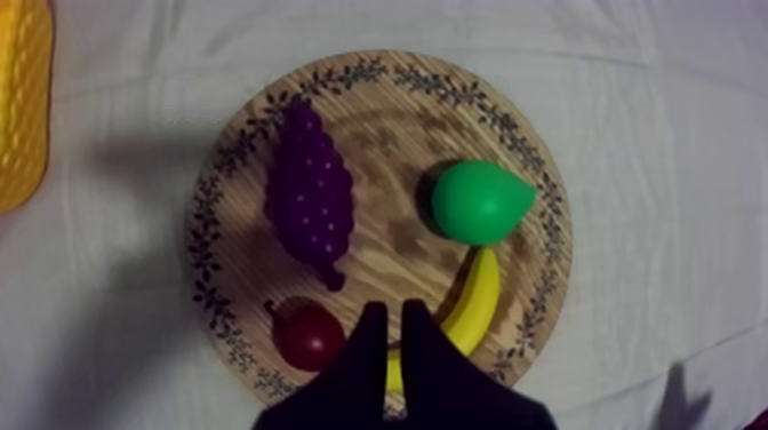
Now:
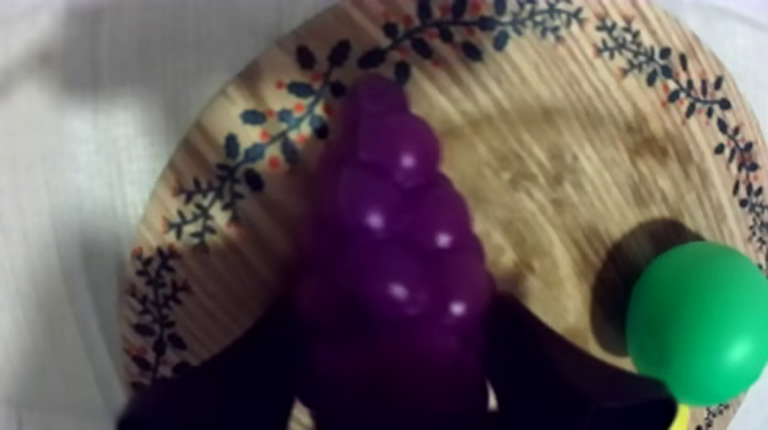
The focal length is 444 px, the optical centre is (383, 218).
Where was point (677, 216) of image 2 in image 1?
[463, 157]
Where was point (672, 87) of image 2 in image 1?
[442, 92]
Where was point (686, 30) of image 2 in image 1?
[448, 64]
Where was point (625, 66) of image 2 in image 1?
[411, 87]
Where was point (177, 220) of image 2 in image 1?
[219, 164]
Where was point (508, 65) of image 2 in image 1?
[352, 95]
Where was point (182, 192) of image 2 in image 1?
[222, 152]
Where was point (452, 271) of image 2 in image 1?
[321, 157]
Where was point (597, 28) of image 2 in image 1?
[394, 72]
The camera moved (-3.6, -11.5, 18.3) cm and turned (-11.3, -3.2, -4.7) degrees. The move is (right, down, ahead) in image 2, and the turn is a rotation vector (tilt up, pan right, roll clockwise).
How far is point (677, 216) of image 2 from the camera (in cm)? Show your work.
Same point in image 1: (463, 157)
Lens distortion: too large to triangulate
Depth ≈ 16.4 cm
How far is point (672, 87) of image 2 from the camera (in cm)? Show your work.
Same point in image 1: (442, 92)
Lens distortion: too large to triangulate
Depth ≈ 14.4 cm
